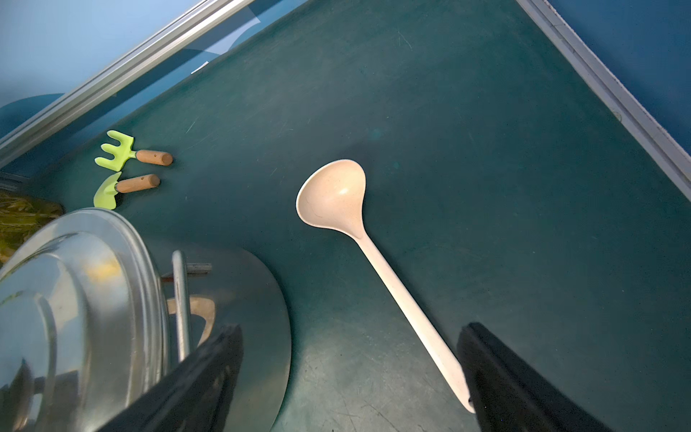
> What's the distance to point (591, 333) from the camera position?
22.0 cm.
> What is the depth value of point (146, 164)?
48.7 cm.
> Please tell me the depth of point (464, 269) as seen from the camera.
26.5 cm.
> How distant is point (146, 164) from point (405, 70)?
51.8 cm.
